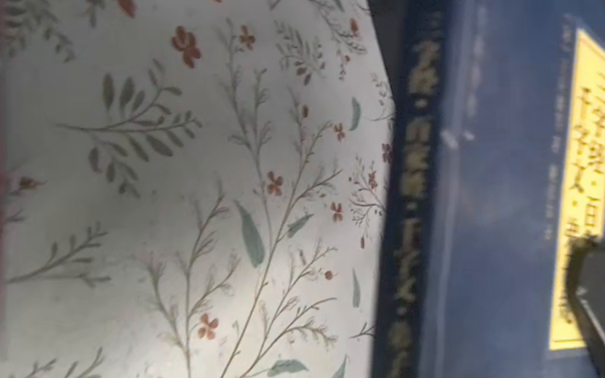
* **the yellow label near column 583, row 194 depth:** 0.138 m
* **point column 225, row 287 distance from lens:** 0.246 m
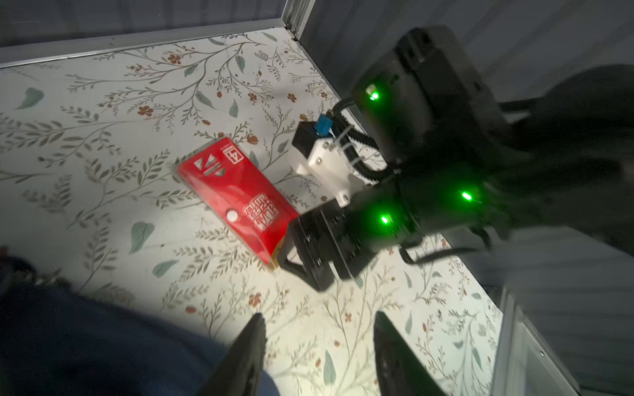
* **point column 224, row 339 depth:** 0.229 m
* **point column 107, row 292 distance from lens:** 0.201 m
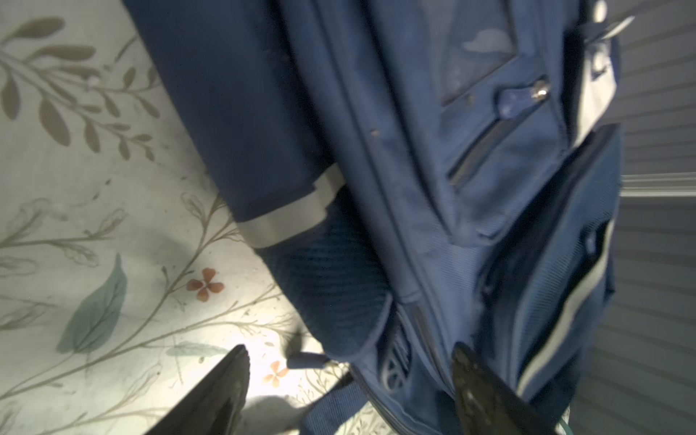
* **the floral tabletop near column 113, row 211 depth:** 0.093 m
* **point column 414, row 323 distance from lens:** 0.134 m
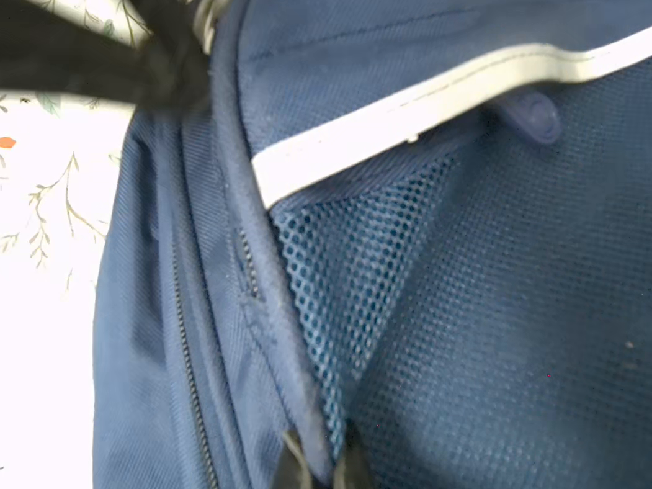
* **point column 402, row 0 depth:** 0.103 m
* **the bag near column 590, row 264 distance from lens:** 0.103 m
